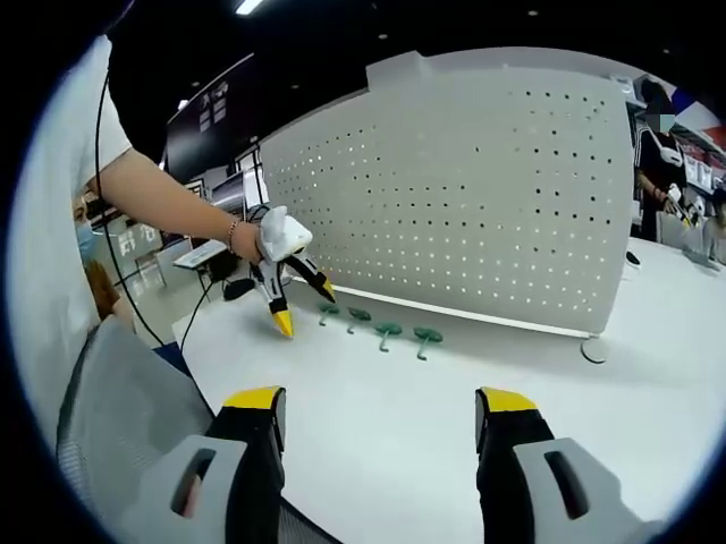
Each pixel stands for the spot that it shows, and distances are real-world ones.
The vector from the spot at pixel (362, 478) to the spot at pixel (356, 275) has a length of 14.6 in.
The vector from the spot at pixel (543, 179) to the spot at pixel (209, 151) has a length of 38.2 in.
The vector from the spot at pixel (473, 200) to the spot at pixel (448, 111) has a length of 5.0 in.
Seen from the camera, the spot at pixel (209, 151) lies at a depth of 24.6 in.
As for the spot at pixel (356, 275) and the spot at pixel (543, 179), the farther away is the spot at pixel (356, 275).
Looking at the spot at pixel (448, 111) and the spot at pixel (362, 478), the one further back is the spot at pixel (448, 111).
